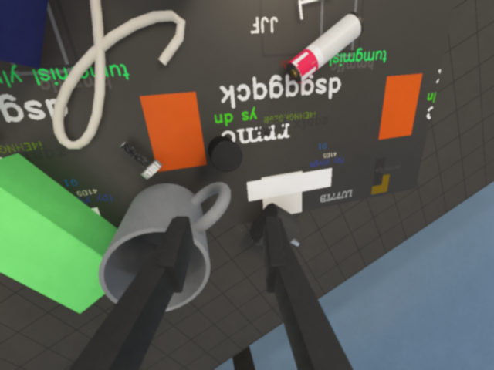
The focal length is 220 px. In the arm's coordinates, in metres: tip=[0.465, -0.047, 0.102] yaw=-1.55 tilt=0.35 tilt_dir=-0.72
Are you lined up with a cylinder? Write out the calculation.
Cylinder: pixel (225, 153)
Spot straight below the gripper: (208, 171)
Gap right in the image: about 0.013 m
Gap up in the image: about 0.025 m
Image right, in the arm's axes = (cos(yaw), sin(yaw)) = (cos(-1.55), sin(-1.55)) = (0.021, -1.000)
Image up, in the arm's axes = (-sin(yaw), cos(yaw)) = (1.000, 0.021)
Move = gap right * image right + gap up * image up = 0.013 * (0.021, -1.000) + 0.025 * (1.000, 0.021) = (0.025, -0.012) m
Target = tip + move = (0.465, -0.047) + (0.025, -0.012) = (0.490, -0.059) m
Length of the move = sqrt(0.025^2 + (-0.012)^2) = 0.028 m
Lined up (within 0.02 m)? 0.028 >= 0.02, so no
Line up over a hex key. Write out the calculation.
Hex key: pixel (302, 3)
Spot straight below the gripper: (208, 171)
Gap right in the image: about 0.089 m
Gap up in the image: about 0.146 m
Image right, in the arm's axes = (cos(yaw), sin(yaw)) = (cos(-1.55), sin(-1.55)) = (0.021, -1.000)
Image up, in the arm's axes = (-sin(yaw), cos(yaw)) = (1.000, 0.021)
Move = gap right * image right + gap up * image up = 0.089 * (0.021, -1.000) + 0.146 * (1.000, 0.021) = (0.148, -0.086) m
Target = tip + move = (0.465, -0.047) + (0.148, -0.086) = (0.613, -0.133) m
Length of the move = sqrt(0.148^2 + (-0.086)^2) = 0.171 m
Already lined up (within 0.02 m)? 0.171 >= 0.02, so no
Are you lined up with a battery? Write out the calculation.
Battery: pixel (326, 47)
Spot straight below the gripper: (208, 171)
Gap right in the image: about 0.105 m
Gap up in the image: about 0.111 m
Image right, in the arm's axes = (cos(yaw), sin(yaw)) = (cos(-1.55), sin(-1.55)) = (0.021, -1.000)
Image up, in the arm's axes = (-sin(yaw), cos(yaw)) = (1.000, 0.021)
Move = gap right * image right + gap up * image up = 0.105 * (0.021, -1.000) + 0.111 * (1.000, 0.021) = (0.113, -0.103) m
Target = tip + move = (0.465, -0.047) + (0.113, -0.103) = (0.578, -0.150) m
Length of the move = sqrt(0.113^2 + (-0.103)^2) = 0.153 m
Lined up (within 0.02 m)? 0.153 >= 0.02, so no
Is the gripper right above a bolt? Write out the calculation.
Bolt: pixel (148, 166)
Spot straight below the gripper: (208, 171)
Gap right in the image: about -0.053 m
Gap up in the image: about 0.012 m
Image right, in the arm's axes = (cos(yaw), sin(yaw)) = (cos(-1.55), sin(-1.55)) = (0.021, -1.000)
Image up, in the arm's axes = (-sin(yaw), cos(yaw)) = (1.000, 0.021)
Move = gap right * image right + gap up * image up = -0.053 * (0.021, -1.000) + 0.012 * (1.000, 0.021) = (0.011, 0.053) m
Target = tip + move = (0.465, -0.047) + (0.011, 0.053) = (0.476, 0.006) m
Length of the move = sqrt(0.011^2 + 0.053^2) = 0.054 m
Lined up (within 0.02 m)? 0.054 >= 0.02, so no
